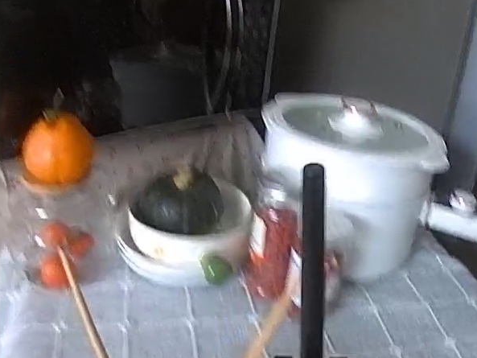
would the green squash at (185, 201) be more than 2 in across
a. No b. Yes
b
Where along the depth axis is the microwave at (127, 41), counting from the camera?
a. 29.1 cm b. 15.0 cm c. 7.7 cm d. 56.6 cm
d
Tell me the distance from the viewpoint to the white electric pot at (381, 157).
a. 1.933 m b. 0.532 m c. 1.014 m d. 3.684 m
b
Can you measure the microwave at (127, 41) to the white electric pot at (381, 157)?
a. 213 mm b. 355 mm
b
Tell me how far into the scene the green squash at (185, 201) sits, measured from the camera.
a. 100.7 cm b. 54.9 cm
b
